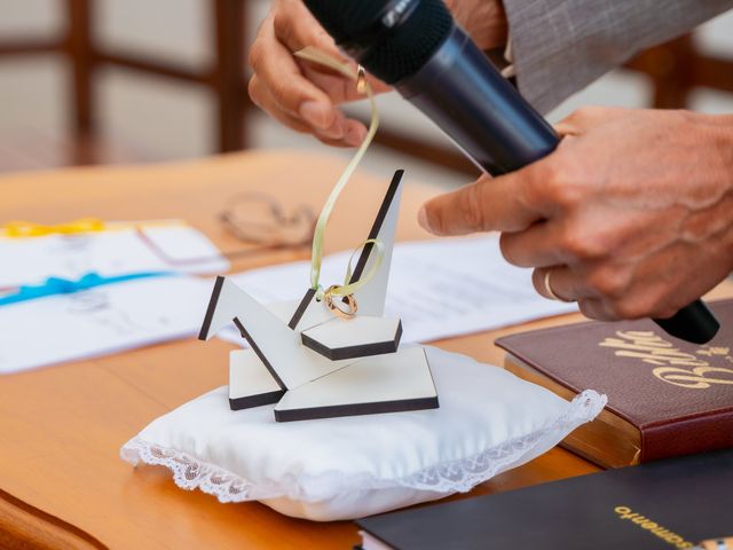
the white and black sculpture real width (centimetres): 8.2
true length of the white lace pillow (centimetres): 21.4
nearer to lens (the white and black sculpture / the white paper document at pixel (426,288)): white and black sculpture
